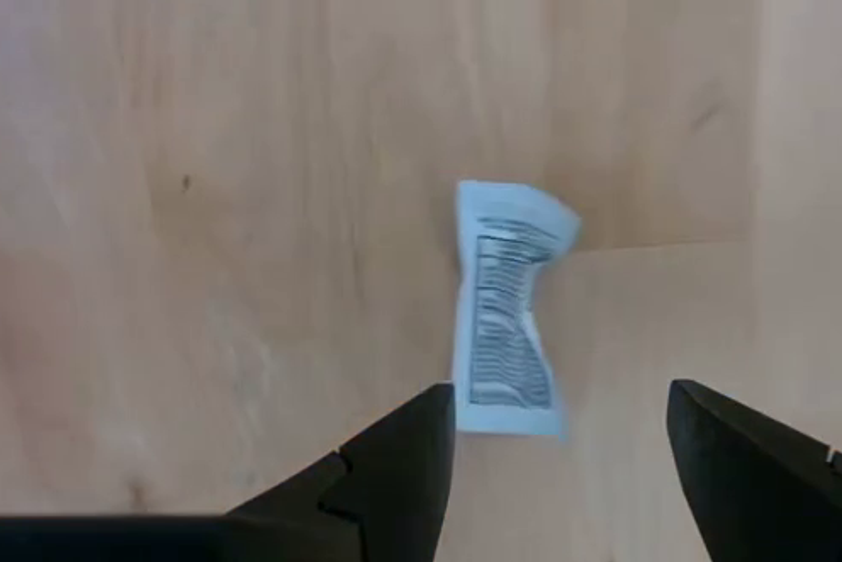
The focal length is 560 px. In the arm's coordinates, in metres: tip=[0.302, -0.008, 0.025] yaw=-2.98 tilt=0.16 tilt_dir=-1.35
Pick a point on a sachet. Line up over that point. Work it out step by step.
Sachet: at (508, 314)
Where the gripper would land: (549, 358)
Offset right in the image ≈ -0.010 m
Offset up in the image ≈ 0.012 m
Image right, in the arm's axes = (cos(yaw), sin(yaw)) = (cos(-2.98), sin(-2.98)) = (-0.987, -0.161)
Image up, in the arm's axes = (-sin(yaw), cos(yaw)) = (0.161, -0.987)
Move = offset right × image right + offset up × image up = -0.010 × (-0.987, -0.161) + 0.012 × (0.161, -0.987) = (0.012, -0.010) m
New position = tip + move = (0.302, -0.008) + (0.012, -0.010) = (0.314, -0.018) m
Length of the move = √(0.012² + (-0.010)²) = 0.016 m
Lined up before the move (within 0.02 m)? 0.016 < 0.02, so yes
